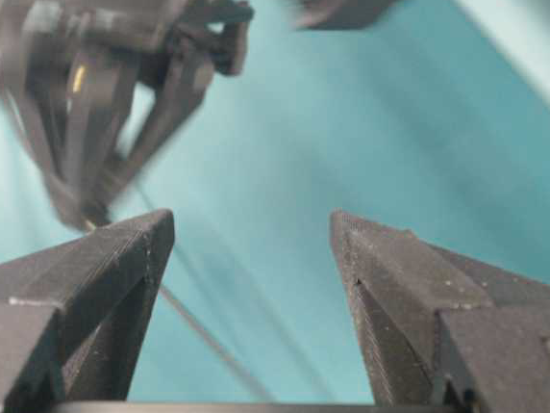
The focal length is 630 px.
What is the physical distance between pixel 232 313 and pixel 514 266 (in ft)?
0.65

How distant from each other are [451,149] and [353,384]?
0.19 meters

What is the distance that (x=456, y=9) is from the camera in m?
0.50

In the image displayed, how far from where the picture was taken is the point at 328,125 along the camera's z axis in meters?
0.44

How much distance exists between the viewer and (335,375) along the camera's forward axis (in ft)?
1.20

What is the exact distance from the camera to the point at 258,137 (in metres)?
0.42

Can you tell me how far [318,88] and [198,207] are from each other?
5.09 inches

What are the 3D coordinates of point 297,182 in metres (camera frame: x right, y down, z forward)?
(0.015, -0.016, 0.414)

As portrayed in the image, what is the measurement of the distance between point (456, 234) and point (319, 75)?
147mm

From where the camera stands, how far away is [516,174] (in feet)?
1.45

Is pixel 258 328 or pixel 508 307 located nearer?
pixel 508 307

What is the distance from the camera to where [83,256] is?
100mm

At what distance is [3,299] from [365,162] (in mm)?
367

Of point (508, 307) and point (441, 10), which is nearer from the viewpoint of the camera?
point (508, 307)

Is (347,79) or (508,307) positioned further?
(347,79)

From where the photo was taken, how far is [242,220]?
0.39 meters

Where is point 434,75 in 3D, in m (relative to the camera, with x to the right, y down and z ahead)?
(0.119, -0.098, 0.474)

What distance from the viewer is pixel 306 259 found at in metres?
0.39

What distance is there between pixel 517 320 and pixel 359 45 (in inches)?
16.31

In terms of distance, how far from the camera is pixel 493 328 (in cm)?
7.9

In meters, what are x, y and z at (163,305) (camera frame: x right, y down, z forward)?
(-0.064, 0.058, 0.361)
